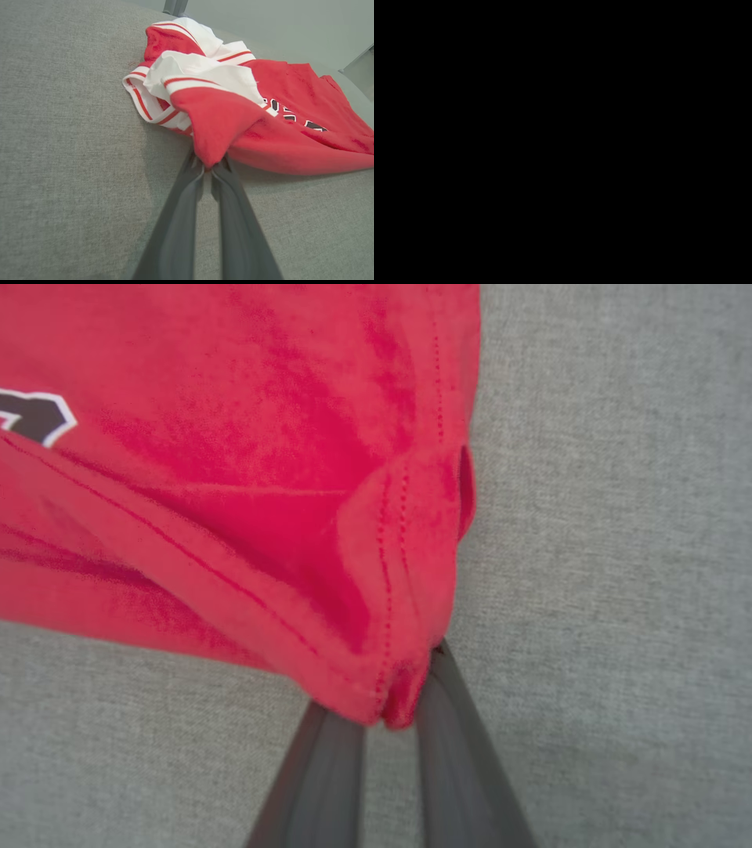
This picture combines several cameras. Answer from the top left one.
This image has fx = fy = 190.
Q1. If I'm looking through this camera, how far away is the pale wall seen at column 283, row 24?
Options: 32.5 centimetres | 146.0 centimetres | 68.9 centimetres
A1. 68.9 centimetres

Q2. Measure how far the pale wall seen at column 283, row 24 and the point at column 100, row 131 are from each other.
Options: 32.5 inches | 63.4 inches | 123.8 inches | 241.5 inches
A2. 32.5 inches

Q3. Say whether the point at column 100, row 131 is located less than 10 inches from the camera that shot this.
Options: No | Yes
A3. Yes

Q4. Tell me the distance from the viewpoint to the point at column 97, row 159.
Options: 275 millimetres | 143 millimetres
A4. 143 millimetres

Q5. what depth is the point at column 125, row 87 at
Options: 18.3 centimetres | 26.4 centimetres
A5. 18.3 centimetres

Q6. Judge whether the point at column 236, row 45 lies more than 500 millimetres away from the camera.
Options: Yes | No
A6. No

